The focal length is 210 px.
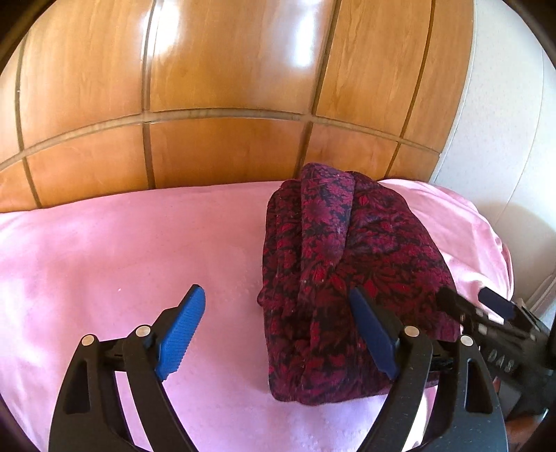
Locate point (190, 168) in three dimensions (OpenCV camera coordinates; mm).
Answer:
(-208, -153, 472)

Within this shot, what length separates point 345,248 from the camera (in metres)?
0.142

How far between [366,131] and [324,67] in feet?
0.802

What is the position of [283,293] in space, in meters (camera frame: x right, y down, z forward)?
(0.005, 0.046, 0.157)

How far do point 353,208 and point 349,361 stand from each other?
12.1 centimetres

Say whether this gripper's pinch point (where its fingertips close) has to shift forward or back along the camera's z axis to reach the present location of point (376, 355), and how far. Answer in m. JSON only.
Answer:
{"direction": "back", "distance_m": 0.059}

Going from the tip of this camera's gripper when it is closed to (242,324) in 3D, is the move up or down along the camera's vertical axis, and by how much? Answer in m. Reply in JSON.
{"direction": "down", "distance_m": 0.062}

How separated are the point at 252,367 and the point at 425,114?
855 millimetres

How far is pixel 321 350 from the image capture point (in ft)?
0.313

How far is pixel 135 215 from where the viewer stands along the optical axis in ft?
1.051

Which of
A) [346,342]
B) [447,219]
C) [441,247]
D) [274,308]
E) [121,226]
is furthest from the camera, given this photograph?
[447,219]

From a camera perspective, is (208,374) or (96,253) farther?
(96,253)

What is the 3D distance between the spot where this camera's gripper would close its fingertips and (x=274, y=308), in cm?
3.1

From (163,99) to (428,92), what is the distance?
0.771 metres

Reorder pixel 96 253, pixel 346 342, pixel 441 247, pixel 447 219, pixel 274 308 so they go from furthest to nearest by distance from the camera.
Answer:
pixel 447 219 > pixel 441 247 > pixel 96 253 > pixel 274 308 > pixel 346 342

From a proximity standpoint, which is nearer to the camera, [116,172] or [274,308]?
[274,308]

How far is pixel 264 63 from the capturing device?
33.5cm

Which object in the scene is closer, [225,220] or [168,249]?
[168,249]

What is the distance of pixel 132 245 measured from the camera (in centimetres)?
26.7

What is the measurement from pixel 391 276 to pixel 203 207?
325mm

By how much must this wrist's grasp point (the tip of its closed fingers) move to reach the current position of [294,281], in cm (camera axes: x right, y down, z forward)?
(1.4, 0.3, 3.0)

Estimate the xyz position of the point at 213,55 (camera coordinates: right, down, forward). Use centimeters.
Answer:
(-12.0, -33.6, 29.4)

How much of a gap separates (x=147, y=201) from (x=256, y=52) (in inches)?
14.44

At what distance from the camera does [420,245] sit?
0.150 metres

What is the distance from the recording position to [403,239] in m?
0.151

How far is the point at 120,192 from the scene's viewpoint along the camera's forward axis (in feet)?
1.439

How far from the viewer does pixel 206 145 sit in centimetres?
44.5
